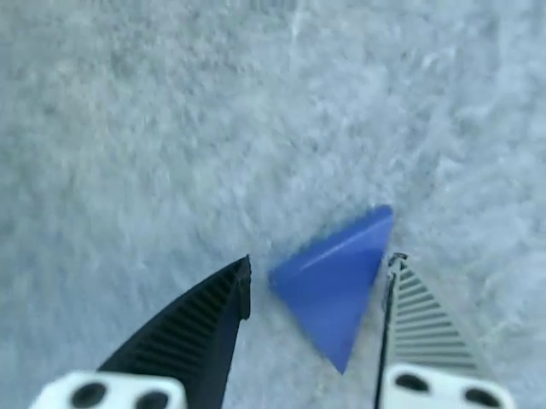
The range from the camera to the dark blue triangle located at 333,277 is 12 cm.
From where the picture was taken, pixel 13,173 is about 12 cm away.
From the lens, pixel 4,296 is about 14 cm away.
